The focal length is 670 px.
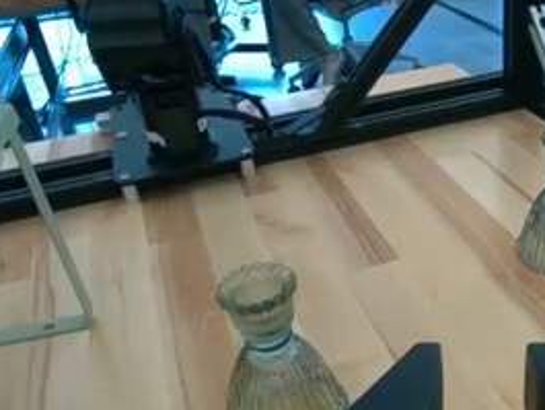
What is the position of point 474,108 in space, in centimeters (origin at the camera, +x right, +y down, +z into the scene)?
(21.6, -10.6, 70.2)

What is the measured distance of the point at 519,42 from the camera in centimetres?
67.8

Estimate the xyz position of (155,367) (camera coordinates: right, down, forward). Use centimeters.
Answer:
(-7.2, 10.3, 43.9)

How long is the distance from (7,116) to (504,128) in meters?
0.46

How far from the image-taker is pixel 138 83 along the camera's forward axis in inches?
25.31

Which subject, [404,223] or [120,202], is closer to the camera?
[404,223]

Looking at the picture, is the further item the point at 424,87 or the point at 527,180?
the point at 424,87

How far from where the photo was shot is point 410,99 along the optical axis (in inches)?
28.57

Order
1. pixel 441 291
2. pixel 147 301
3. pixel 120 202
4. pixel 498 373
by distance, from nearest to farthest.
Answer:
pixel 498 373, pixel 441 291, pixel 147 301, pixel 120 202

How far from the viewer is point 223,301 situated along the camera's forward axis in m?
0.33

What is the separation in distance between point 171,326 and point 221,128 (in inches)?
10.91

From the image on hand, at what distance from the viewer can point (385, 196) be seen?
585mm

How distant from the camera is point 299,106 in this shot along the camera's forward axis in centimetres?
75.3

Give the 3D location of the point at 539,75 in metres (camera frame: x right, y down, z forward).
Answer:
(0.285, -0.142, 0.686)

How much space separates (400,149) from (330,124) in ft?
0.24

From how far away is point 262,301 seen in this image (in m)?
0.32

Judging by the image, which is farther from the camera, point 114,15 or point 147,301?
point 114,15

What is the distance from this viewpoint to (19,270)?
58.1 centimetres

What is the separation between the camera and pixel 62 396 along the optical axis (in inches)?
17.06

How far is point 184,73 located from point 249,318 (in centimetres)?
36.6

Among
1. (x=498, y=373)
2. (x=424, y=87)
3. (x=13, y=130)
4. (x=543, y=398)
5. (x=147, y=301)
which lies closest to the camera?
(x=543, y=398)

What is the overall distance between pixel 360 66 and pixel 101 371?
1.249ft

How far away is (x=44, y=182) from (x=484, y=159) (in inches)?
16.44
